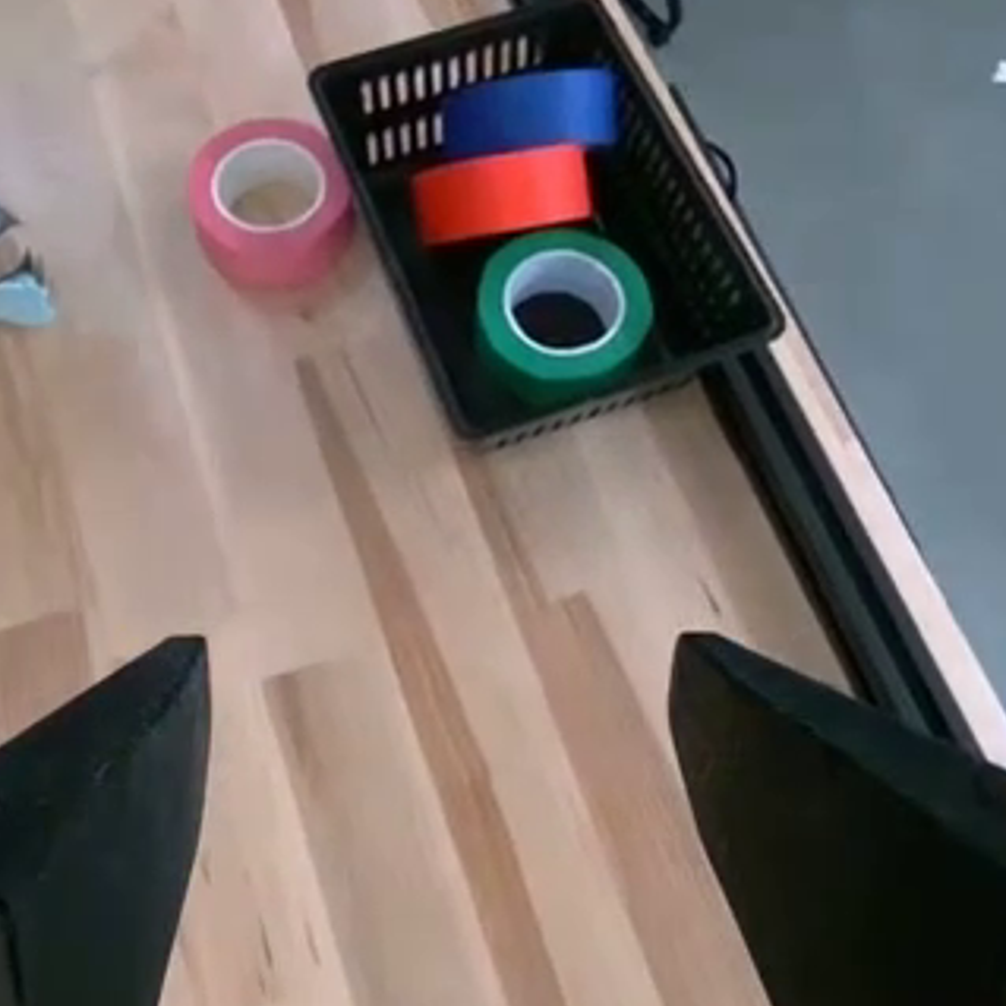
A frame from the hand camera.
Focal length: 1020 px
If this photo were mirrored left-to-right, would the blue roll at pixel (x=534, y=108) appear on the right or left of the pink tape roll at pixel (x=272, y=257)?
Left.

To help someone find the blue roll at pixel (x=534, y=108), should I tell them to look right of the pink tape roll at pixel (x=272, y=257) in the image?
Yes.

